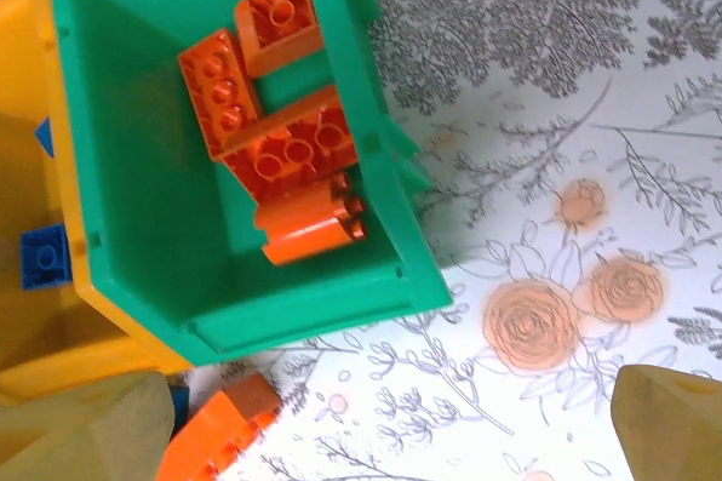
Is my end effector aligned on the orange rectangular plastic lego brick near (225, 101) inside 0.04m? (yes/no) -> No.
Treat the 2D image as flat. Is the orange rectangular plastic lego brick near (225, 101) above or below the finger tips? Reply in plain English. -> In the 2D image, the orange rectangular plastic lego brick near (225, 101) is above the finger tips.
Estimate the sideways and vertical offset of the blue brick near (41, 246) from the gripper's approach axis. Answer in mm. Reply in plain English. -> To line the gripper up with the blue brick near (41, 246) in its own frame, it should move 190mm to the left and 55mm down.
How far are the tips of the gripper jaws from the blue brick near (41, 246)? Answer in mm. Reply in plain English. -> Measured at the fingertips, my distance to the blue brick near (41, 246) is 252mm.
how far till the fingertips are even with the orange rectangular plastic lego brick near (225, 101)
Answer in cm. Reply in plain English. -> The forward offset of the orange rectangular plastic lego brick near (225, 101) from the gripper's fingertips along the gripper's axis is 16.9cm.
